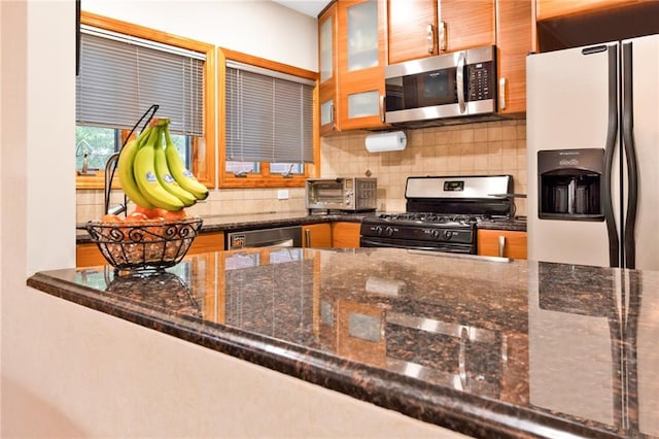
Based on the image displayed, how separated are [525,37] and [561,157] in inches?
37.9

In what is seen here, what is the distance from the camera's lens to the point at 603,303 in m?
0.79

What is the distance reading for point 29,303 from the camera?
3.81 feet

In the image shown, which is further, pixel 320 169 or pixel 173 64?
pixel 320 169

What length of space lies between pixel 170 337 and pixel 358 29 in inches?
139

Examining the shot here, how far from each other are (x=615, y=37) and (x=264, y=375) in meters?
2.98

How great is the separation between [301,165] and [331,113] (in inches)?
23.0

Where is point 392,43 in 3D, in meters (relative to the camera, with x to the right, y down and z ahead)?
(0.44, -1.22, 3.58)

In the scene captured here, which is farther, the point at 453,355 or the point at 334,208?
the point at 334,208

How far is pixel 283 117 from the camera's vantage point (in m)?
4.16

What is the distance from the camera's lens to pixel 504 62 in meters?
3.06

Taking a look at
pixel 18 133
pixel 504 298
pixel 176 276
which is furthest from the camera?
pixel 18 133

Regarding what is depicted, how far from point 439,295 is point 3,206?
111 centimetres

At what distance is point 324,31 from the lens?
167 inches

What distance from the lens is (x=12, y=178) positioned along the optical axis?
125cm

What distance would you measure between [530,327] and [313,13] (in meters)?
4.07

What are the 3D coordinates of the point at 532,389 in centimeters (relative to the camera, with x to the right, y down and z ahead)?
(17, 14, 43)

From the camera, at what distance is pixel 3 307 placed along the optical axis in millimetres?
1291

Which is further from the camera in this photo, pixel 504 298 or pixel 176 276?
pixel 176 276

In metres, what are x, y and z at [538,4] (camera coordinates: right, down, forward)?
(1.09, -1.12, 2.68)

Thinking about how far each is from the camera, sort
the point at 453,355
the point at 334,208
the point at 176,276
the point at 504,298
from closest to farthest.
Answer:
the point at 453,355
the point at 504,298
the point at 176,276
the point at 334,208

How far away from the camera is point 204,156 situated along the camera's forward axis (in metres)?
3.62

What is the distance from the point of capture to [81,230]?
8.30ft
